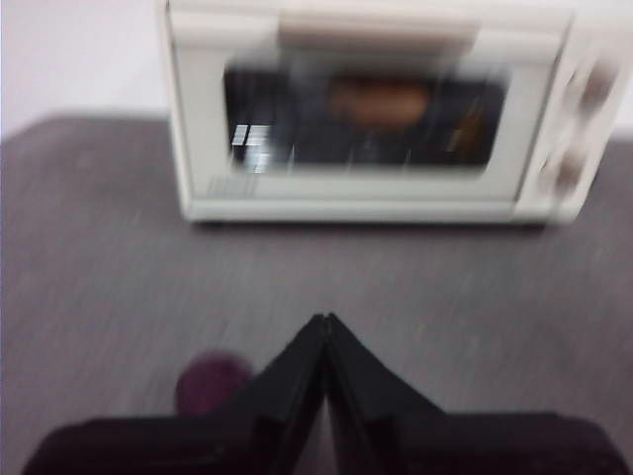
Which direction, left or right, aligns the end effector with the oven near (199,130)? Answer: Left.
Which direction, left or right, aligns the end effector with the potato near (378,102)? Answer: Right.
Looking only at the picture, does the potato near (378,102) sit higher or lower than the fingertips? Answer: The potato near (378,102) is higher in the picture.
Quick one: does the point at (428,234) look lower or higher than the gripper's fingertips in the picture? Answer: The point at (428,234) is higher in the picture.
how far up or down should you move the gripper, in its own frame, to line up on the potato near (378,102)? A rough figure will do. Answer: The gripper should go 5 cm up.
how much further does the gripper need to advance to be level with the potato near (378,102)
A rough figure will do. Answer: The potato near (378,102) is 27 cm ahead.
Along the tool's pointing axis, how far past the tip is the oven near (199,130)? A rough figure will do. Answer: 27 cm along the approach axis.
